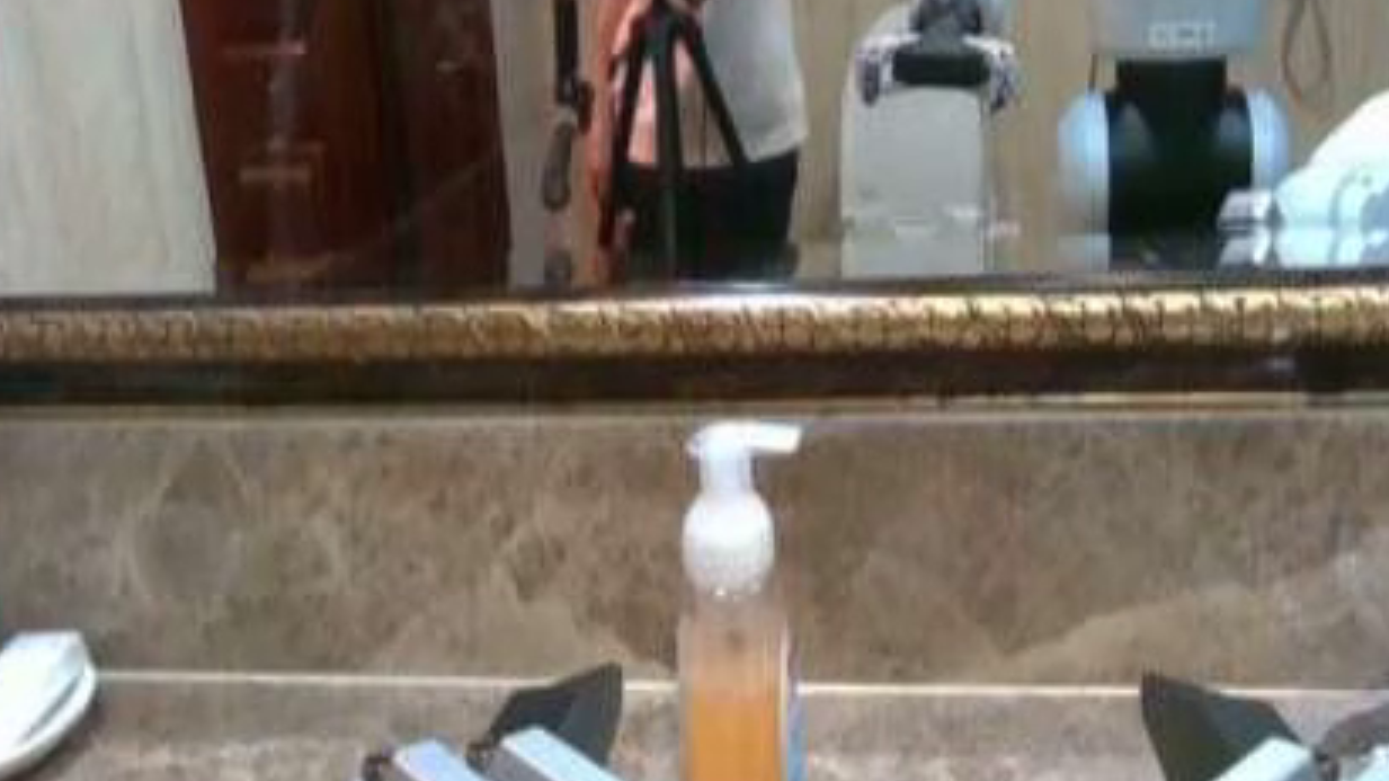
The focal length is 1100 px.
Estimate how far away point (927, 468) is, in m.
0.581
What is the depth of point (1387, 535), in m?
0.560
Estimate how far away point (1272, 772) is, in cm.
13.7
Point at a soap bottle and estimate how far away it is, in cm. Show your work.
Location: (735, 677)
Edges: (680, 622), (785, 621)
Apparent size = √((785 − 680)² + (622 − 621)²) = 105 px
Actual size ≈ 4.6 cm
Distance from the camera = focal length × actual size / apparent size = 1100 × 4.6 / 105 = 48.2 cm
